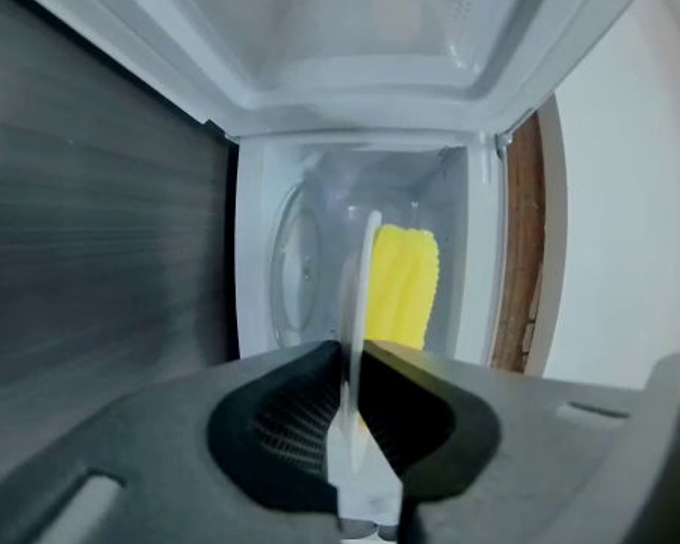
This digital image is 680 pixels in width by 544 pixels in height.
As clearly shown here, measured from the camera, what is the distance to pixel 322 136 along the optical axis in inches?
6.65

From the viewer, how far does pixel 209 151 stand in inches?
6.46

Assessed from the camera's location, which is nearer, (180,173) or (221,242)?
(180,173)

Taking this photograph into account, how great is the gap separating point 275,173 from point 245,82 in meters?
0.10

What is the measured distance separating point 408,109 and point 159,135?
0.17m

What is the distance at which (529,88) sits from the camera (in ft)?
0.26

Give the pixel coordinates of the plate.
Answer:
[361,289]

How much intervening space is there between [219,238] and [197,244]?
0.092 feet

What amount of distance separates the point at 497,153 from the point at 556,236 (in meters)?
0.59

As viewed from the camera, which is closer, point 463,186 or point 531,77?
point 531,77

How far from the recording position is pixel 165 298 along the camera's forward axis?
144 mm

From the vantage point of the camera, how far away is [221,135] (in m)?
0.17

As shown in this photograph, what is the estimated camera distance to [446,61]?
0.263 ft

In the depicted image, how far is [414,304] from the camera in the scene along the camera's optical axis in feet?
0.45

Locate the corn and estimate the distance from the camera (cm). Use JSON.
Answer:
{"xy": [404, 289], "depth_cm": 13.4}

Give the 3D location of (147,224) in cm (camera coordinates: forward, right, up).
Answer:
(12.3, -12.7, 2.7)

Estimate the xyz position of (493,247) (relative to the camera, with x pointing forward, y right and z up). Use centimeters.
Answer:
(17.2, 13.2, 1.8)

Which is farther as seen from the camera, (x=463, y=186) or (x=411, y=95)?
(x=463, y=186)

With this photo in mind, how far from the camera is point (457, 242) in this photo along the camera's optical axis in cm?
19.0
